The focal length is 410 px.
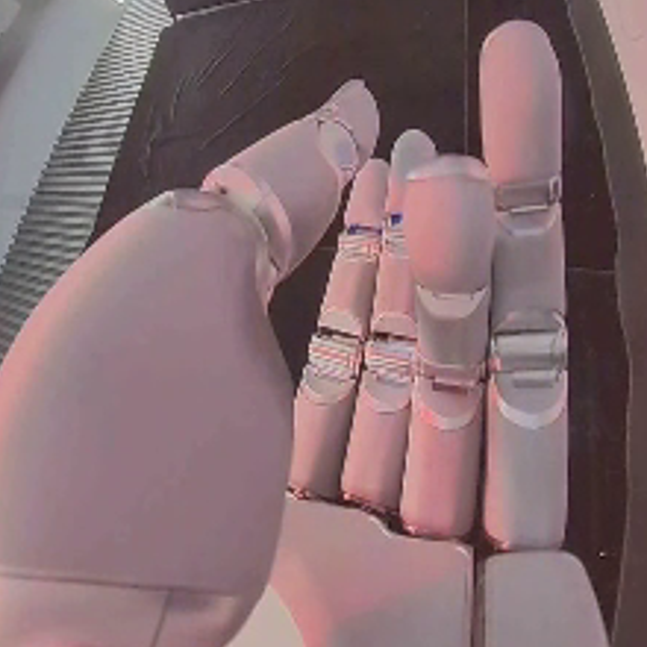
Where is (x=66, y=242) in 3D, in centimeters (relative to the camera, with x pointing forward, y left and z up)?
(108.3, 81.5, 19.4)

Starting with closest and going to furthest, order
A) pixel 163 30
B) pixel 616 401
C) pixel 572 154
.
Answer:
pixel 616 401, pixel 572 154, pixel 163 30

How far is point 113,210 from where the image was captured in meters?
1.058

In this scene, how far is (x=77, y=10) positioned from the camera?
170.2 centimetres

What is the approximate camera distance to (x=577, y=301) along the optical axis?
68.8 cm

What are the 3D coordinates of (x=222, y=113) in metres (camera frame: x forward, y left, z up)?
(1.070, 0.290, 0.493)

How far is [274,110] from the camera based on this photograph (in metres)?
1.016

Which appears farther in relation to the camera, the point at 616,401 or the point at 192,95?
the point at 192,95

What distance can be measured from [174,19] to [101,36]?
0.534m

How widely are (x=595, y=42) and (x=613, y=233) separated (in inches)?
20.74

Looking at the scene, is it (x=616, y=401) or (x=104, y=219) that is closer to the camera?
(x=616, y=401)

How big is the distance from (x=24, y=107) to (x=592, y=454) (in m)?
2.271

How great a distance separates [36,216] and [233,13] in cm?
95.7

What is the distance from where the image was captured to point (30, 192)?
1234 mm

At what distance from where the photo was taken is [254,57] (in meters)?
1.125

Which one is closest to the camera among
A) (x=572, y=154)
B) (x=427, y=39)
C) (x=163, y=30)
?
(x=572, y=154)

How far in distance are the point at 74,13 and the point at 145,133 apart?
1.354 m

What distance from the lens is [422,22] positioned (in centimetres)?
98.4

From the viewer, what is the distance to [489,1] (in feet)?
3.096

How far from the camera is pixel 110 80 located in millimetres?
1350

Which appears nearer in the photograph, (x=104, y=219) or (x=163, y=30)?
(x=104, y=219)

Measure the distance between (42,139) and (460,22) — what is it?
1.639 m

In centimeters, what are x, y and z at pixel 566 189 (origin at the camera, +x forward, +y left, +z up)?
(74.7, -51.8, 20.9)
